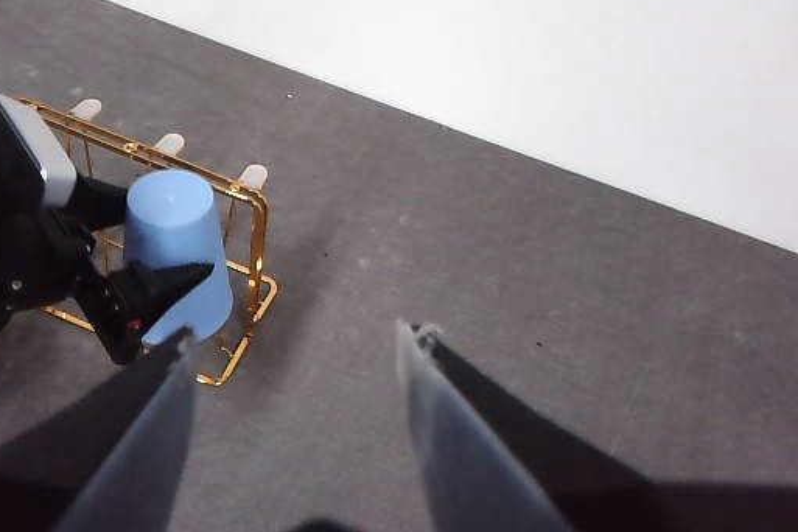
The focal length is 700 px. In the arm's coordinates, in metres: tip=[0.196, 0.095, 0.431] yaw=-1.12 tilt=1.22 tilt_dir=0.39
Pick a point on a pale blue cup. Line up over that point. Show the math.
Pale blue cup: pixel (173, 226)
Going straight down, the gripper lands: below the picture
Offset right in the picture ≈ -0.049 m
Offset up in the picture ≈ 0.195 m
Picture right, in the arm's axes = (cos(yaw), sin(yaw)) = (cos(-1.12), sin(-1.12)) = (0.436, -0.900)
Picture up, in the arm's axes = (-sin(yaw), cos(yaw)) = (0.900, 0.436)
Move = offset right × picture right + offset up × picture up = -0.049 × (0.436, -0.900) + 0.195 × (0.900, 0.436) = (0.154, 0.129) m
Goal = tip + move = (0.196, 0.095) + (0.154, 0.129) = (0.350, 0.224) m
Distance to move = √(0.154² + 0.129²) = 0.201 m
Already lined up (within 0.02 m)? 0.201 ≥ 0.02, so no
